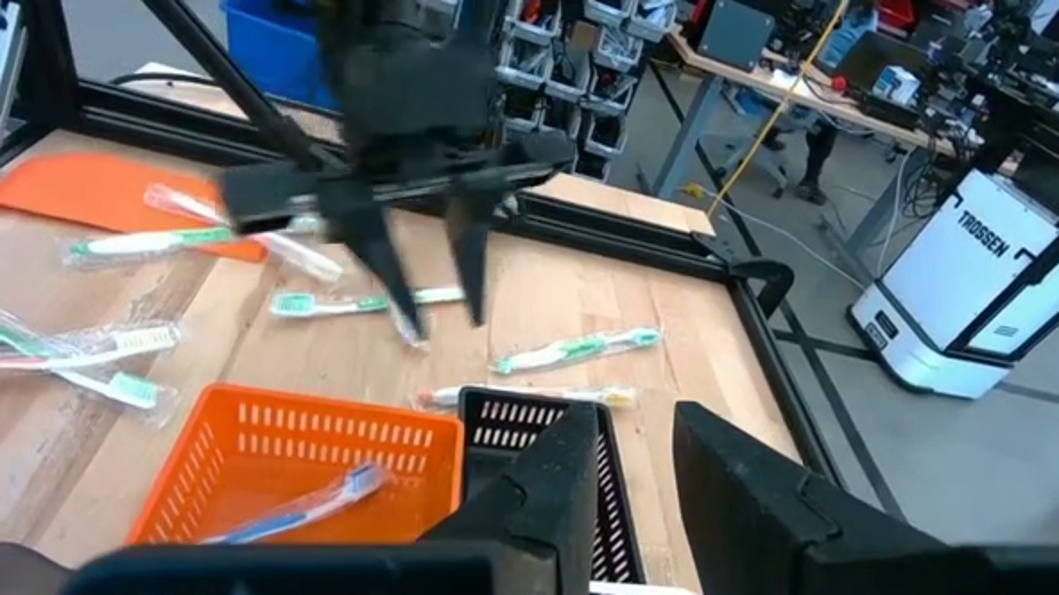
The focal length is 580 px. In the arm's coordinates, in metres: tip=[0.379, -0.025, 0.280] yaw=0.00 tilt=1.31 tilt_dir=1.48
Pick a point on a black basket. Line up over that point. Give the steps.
Black basket: pixel (507, 418)
Going straight down, the gripper lands: below the image
Offset right in the image ≈ 0.010 m
Offset up in the image ≈ 0.220 m
Image right, in the arm's axes = (cos(yaw), sin(yaw)) = (cos(0.00), sin(0.00)) = (1.000, 0.000)
Image up, in the arm's axes = (-sin(yaw), cos(yaw)) = (0.000, 1.000)
Move = offset right × image right + offset up × image up = 0.010 × (1.000, 0.000) + 0.220 × (0.000, 1.000) = (0.010, 0.220) m
Target = tip + move = (0.379, -0.025) + (0.010, 0.220) = (0.389, 0.195) m
Distance to move = √(0.010² + 0.220²) = 0.220 m
Lined up already (within 0.02 m)? 0.220 ≥ 0.02, so no
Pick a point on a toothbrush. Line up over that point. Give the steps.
Toothbrush: pixel (563, 352)
Going straight down, the gripper lands: below the image
Offset right in the image ≈ 0.057 m
Offset up in the image ≈ 0.343 m
Image right, in the arm's axes = (cos(yaw), sin(yaw)) = (cos(0.00), sin(0.00)) = (1.000, 0.000)
Image up, in the arm's axes = (-sin(yaw), cos(yaw)) = (0.000, 1.000)
Move = offset right × image right + offset up × image up = 0.057 × (1.000, 0.000) + 0.343 × (0.000, 1.000) = (0.057, 0.343) m
Target = tip + move = (0.379, -0.025) + (0.057, 0.343) = (0.436, 0.318) m
Distance to move = √(0.057² + 0.343²) = 0.348 m
Lined up already (within 0.02 m)? 0.348 ≥ 0.02, so no
